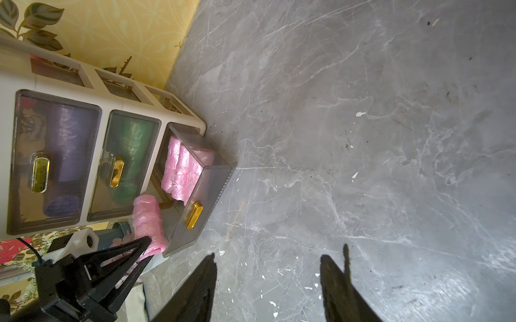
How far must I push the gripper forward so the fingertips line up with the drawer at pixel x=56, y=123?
0.148 metres

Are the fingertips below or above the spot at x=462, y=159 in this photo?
Below

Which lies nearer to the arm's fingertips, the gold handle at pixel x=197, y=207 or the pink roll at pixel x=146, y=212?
The gold handle

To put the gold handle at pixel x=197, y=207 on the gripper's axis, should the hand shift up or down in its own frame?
Down

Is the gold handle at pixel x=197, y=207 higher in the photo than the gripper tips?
Yes

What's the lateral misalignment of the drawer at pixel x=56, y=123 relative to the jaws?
0.249 metres left

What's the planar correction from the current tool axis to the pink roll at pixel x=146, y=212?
0.183 metres left; 0.102 metres down

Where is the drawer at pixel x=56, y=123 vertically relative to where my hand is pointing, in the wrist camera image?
0.030 metres up

